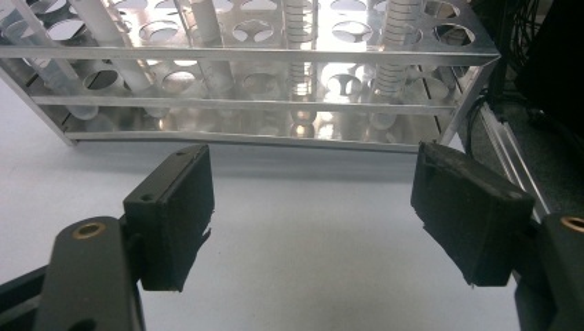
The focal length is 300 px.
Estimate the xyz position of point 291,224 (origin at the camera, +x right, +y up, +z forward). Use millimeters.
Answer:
(0, -32, 164)

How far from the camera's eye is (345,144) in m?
0.182

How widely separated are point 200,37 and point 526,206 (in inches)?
5.37

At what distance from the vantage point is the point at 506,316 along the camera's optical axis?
13.5cm

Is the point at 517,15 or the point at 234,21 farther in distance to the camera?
the point at 517,15

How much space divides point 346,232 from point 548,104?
110.7 centimetres

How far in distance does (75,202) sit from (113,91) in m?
0.069

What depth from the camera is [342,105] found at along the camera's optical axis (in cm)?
15.9

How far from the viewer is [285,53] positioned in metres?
0.135

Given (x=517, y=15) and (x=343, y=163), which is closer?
(x=343, y=163)

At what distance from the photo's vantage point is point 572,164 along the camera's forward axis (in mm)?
1004

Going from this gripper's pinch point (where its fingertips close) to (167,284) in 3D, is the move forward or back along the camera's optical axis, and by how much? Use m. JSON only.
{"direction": "back", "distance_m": 0.039}

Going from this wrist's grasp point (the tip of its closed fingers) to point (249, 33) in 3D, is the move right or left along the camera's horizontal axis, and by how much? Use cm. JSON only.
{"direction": "left", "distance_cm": 2.9}

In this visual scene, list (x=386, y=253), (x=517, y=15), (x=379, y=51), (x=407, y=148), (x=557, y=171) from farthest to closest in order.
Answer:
1. (x=517, y=15)
2. (x=557, y=171)
3. (x=407, y=148)
4. (x=386, y=253)
5. (x=379, y=51)

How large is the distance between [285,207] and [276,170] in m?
0.027

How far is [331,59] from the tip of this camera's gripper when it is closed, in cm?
6.0

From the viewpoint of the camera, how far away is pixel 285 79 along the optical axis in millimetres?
165

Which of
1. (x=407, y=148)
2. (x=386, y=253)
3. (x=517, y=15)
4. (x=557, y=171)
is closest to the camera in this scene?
(x=386, y=253)

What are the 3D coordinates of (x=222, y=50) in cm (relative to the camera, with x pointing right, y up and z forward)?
(-3.2, 5.3, 13.7)

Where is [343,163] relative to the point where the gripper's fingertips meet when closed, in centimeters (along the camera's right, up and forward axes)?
(2.4, 0.8, 7.6)

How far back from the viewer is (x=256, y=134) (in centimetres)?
18.5

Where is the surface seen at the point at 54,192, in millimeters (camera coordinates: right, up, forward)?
(-142, -16, 178)

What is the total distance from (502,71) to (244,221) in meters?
1.397

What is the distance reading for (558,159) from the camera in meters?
1.019

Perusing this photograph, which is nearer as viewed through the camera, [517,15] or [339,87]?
[339,87]

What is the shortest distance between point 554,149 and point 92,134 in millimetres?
1357

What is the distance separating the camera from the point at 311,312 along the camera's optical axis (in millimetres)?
137
